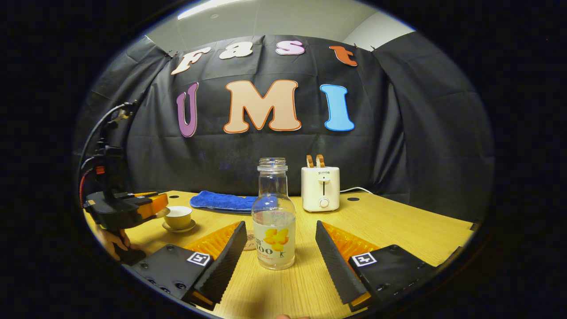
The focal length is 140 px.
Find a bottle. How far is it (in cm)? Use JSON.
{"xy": [273, 217], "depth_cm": 17.5}
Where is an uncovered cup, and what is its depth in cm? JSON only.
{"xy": [178, 216], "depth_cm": 25.5}
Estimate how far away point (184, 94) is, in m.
0.634
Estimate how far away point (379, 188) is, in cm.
72.1
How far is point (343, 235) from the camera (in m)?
0.110
